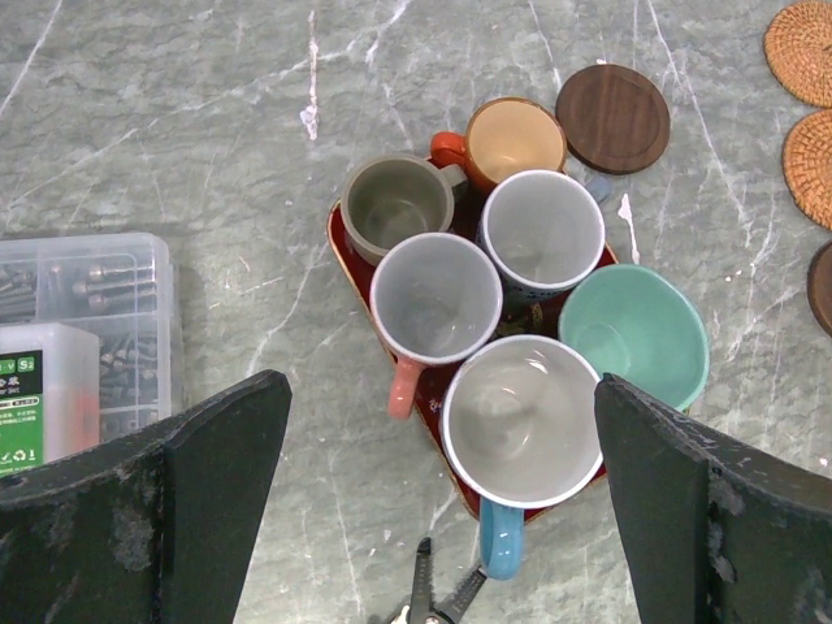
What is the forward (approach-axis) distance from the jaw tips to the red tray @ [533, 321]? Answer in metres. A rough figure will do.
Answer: approximately 0.16 m
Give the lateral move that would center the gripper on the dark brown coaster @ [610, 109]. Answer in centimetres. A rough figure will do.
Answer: right 12 cm
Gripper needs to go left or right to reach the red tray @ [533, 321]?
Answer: right
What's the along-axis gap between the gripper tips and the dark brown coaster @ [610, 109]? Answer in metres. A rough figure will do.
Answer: approximately 0.31 m
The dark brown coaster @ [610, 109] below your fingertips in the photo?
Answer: no
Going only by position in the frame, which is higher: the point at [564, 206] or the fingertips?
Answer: the point at [564, 206]
